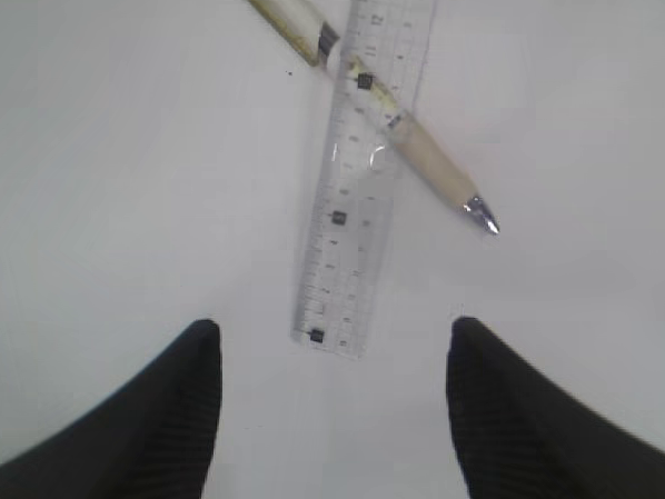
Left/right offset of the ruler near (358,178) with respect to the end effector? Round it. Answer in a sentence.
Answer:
The left/right displacement of the ruler near (358,178) relative to the tool tip is 1 centimeter right.
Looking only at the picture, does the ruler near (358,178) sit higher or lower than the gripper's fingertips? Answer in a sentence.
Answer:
The ruler near (358,178) is higher in the picture.
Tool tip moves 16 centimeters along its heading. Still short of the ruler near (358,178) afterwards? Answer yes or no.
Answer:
No
